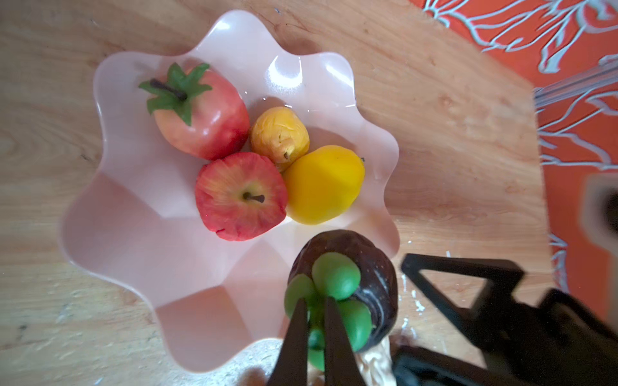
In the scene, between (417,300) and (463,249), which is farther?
(463,249)

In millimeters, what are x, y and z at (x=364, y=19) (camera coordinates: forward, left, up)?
(324, -78, 236)

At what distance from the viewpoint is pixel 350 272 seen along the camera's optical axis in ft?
0.311

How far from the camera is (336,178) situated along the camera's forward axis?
186 mm

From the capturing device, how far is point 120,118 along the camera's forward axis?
13.6 centimetres

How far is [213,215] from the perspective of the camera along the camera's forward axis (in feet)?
0.485

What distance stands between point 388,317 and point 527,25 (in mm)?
608

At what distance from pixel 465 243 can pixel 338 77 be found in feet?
1.116

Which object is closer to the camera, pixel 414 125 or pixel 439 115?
pixel 414 125

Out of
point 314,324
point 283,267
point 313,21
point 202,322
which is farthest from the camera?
point 313,21

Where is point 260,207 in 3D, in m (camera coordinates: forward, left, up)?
(0.155, 0.037, -0.014)

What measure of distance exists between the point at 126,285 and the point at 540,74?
0.844 metres

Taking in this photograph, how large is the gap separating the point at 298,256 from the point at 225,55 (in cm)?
16.0

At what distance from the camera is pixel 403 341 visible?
0.937 ft

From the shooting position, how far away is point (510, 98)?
1.662 feet

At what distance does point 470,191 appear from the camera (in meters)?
0.391

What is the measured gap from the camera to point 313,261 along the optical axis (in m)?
0.108

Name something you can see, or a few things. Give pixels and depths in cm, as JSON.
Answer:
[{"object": "dark brown round fruit", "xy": [371, 267], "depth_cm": 10.7}, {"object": "lemon", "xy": [322, 183], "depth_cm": 18.6}, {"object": "pale pink fruit bowl", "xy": [134, 234], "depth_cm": 14.1}, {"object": "red apple", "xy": [240, 197], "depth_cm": 14.9}, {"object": "small yellow pear", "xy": [279, 133], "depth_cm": 18.2}, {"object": "red strawberry", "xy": [207, 120], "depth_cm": 14.3}]
